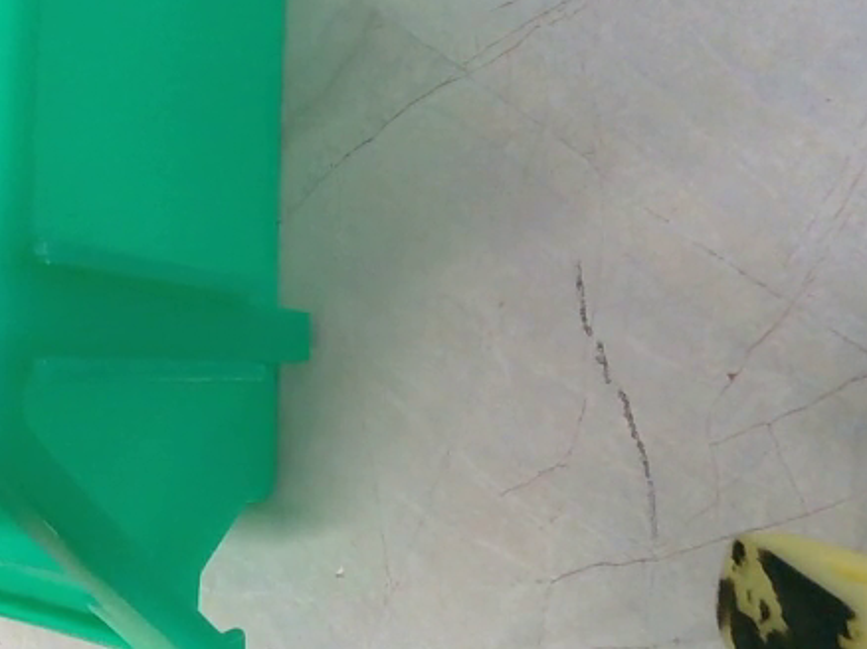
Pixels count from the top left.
How far do the fingertips need to slide left or right to match up with the green bin at (4, 351)?
Left by 1.5in.
Which way, up or down in its own camera frame, should the end effector shift to point directly at the green bin at (4, 351)?
Up.
Robot self-check: advance 0.71in in gripper direction; still short of the green bin at (4, 351)? Answer yes or no.
No.
